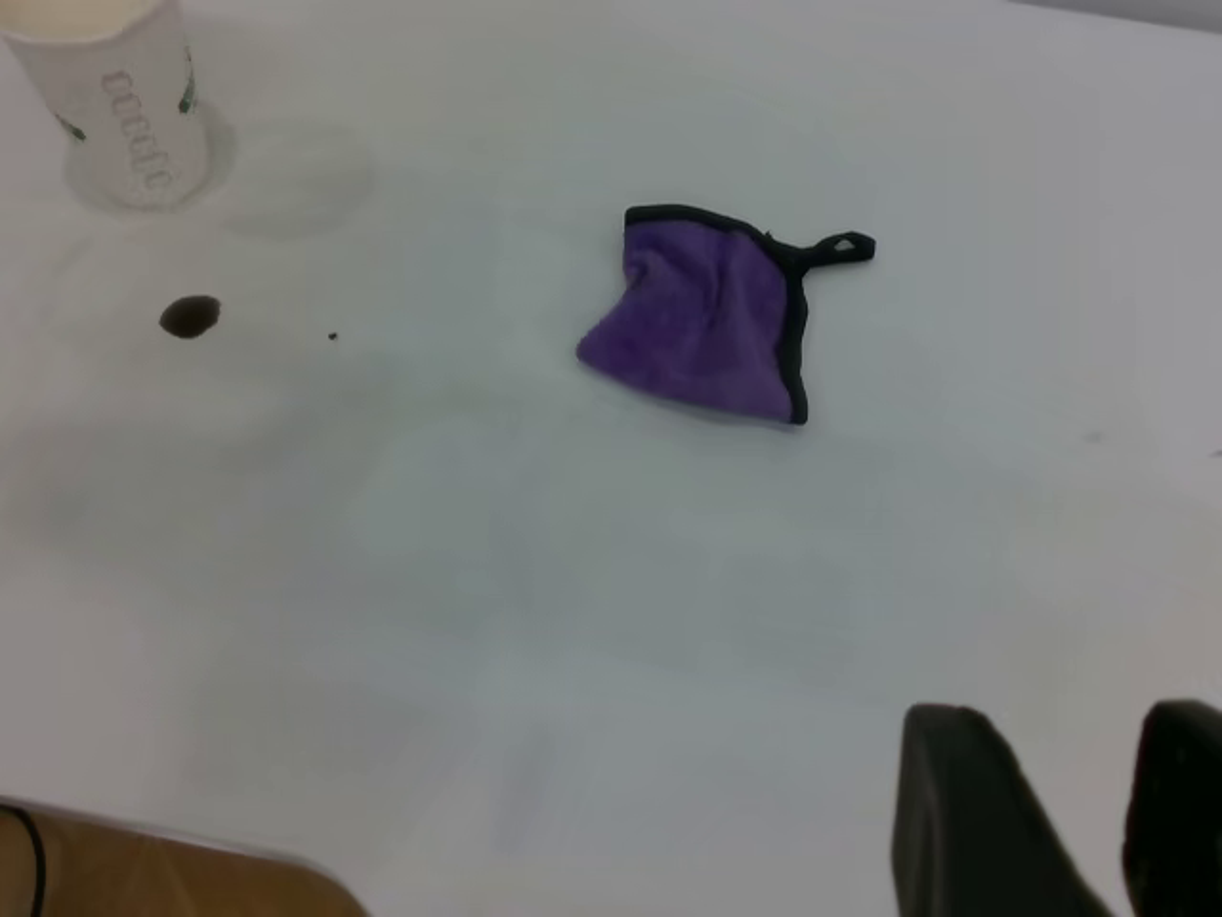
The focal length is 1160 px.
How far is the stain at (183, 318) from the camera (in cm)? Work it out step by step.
Physical size ~ 2.8 cm
Endpoints: (161, 318), (218, 318)
Size in the image = 218 - 161 = 57 px
Distance from the camera = focal length * physical size / size in the image = 1160 * 2.8 / 57 = 57.0 cm
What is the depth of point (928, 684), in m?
0.485
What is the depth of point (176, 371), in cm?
56.1
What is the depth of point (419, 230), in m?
0.609
